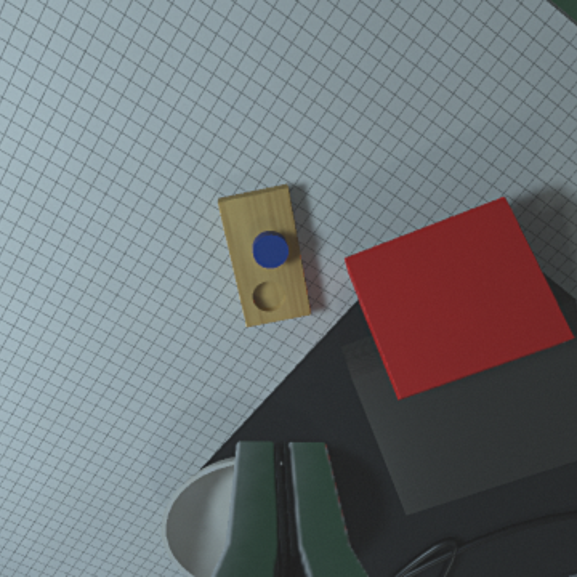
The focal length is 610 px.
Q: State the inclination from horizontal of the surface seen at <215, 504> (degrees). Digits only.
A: 0
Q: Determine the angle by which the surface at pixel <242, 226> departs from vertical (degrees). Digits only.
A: 90
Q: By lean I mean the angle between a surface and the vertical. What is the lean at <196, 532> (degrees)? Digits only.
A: 49
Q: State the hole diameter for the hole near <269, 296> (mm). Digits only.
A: 19
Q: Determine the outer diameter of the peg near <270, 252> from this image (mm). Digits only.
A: 19
